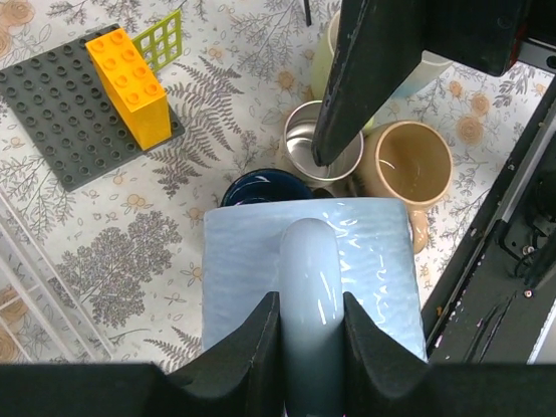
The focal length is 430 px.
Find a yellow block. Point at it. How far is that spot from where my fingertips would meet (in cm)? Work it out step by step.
Where the fingertips would meet: pixel (312, 296), depth ≈ 14.9 cm
Yellow block: pixel (131, 85), depth ≈ 33.8 cm
Forward = object depth - fingertip depth = 33.8 - 14.9 = 18.9 cm
Right of the fingertips ≈ -14.6 cm
Down from the fingertips ≈ -14.1 cm
Total distance = √(forward² + right² + down²) = √(18.9² + (-14.6)² + (-14.1)²) = 27.7 cm
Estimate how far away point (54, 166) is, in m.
0.403
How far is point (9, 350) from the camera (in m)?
0.385
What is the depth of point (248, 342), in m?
0.096
